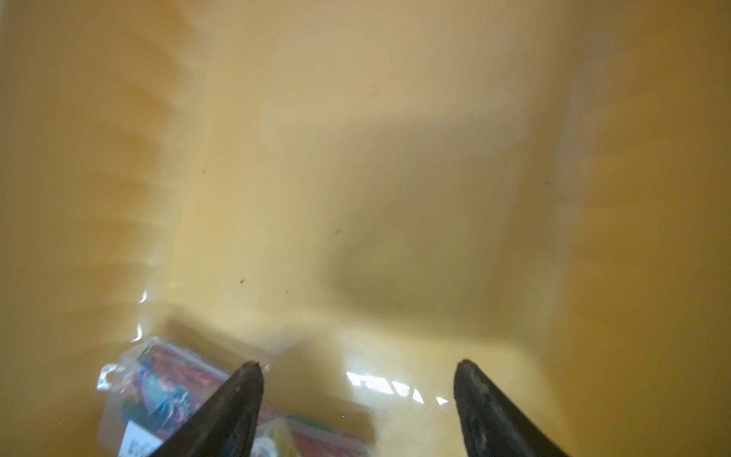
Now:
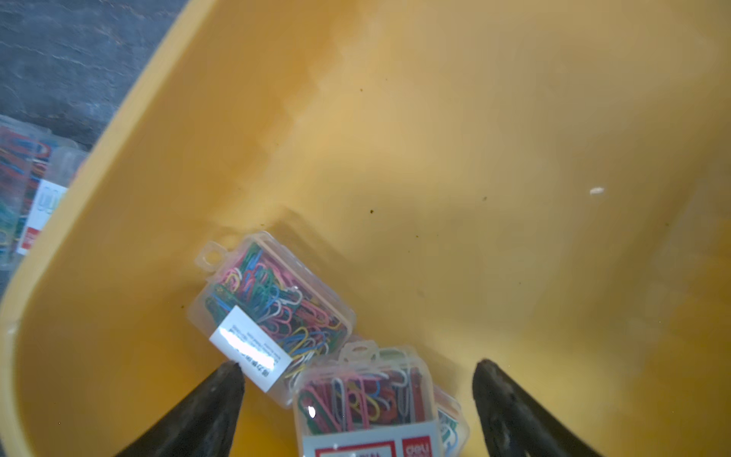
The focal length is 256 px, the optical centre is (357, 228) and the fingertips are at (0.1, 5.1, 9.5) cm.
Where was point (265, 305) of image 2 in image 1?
[161, 410]
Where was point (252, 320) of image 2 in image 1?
[146, 430]
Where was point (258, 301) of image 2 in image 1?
[154, 409]
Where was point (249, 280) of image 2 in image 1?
[144, 389]
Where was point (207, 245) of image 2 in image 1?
[103, 367]
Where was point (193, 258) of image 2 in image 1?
[95, 384]
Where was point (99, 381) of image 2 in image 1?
out of view
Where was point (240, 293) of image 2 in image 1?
[139, 405]
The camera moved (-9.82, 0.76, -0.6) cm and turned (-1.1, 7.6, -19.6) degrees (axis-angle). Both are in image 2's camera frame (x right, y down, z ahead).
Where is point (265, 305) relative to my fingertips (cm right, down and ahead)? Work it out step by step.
Same point in image 1: (161, 410)
Lens distortion: small
Without the rotation = (161, 410) rotated by (1.1, -7.6, 19.6) degrees = (45, 336)
Parallax in x = 45 - 265 = -220 px
Pixels from centre = 45 - 357 = -312 px
Depth = (focal length * move right - pixels from centre * move ahead) / parallax = (256 * (-9.82) - (-312) * (-0.6)) / (-220) = (-2513.92 - 187.2) / (-220) = -2701.12 / (-220) = 12.3 cm
Right of the camera ≈ -4.4 cm
Down from the camera ≈ 3.5 cm
Offset = (right, down, depth) - fingertips = (-4.4, 3.5, 12.3) - (0.1, 5.1, 9.5) = (-4.5, -1.6, 2.8) cm
If I closed now, would that point be between the fingertips? no
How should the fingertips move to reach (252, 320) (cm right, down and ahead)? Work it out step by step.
Same point in image 1: (146, 430)
Lens distortion: small
Without the rotation = (146, 430) rotated by (1.1, -7.6, 19.6) degrees = (19, 353)
Parallax in x = 19 - 252 = -233 px
Pixels from centre = 19 - 357 = -338 px
Depth = (focal length * move right - pixels from centre * move ahead) / parallax = (256 * (-9.82) - (-338) * (-0.6)) / (-233) = (-2513.92 - 202.8) / (-233) = -2716.72 / (-233) = 11.7 cm
Right of the camera ≈ -4.8 cm
Down from the camera ≈ 3.9 cm
Offset = (right, down, depth) - fingertips = (-4.8, 3.9, 11.7) - (0.1, 5.1, 9.5) = (-4.9, -1.2, 2.2) cm
If I closed now, would that point be between the fingertips? no
